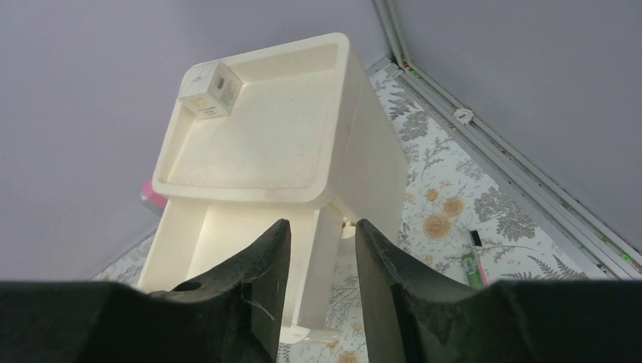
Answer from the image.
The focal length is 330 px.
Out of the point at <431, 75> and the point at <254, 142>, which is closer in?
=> the point at <254, 142>
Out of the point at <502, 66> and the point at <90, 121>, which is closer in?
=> the point at <502, 66>
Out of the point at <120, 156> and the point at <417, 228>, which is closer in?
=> the point at <417, 228>
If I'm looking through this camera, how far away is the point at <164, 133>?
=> 640 millimetres
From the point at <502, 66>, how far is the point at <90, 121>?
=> 660 millimetres
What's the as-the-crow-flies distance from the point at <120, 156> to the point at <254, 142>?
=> 389 millimetres
